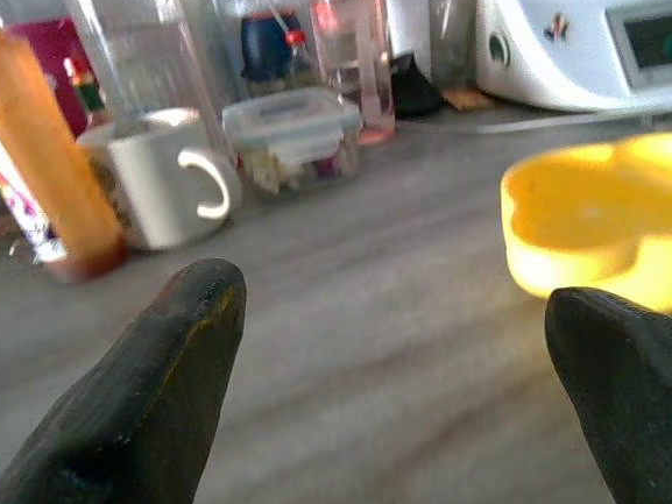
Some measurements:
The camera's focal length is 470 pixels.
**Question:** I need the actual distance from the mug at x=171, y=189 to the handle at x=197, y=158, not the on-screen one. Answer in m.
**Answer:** Around 0.029 m

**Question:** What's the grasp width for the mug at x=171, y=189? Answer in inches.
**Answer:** Around 3.0 in

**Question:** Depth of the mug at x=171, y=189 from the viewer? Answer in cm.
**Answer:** Around 32.2 cm

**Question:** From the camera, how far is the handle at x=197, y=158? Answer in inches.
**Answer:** Around 12.3 in

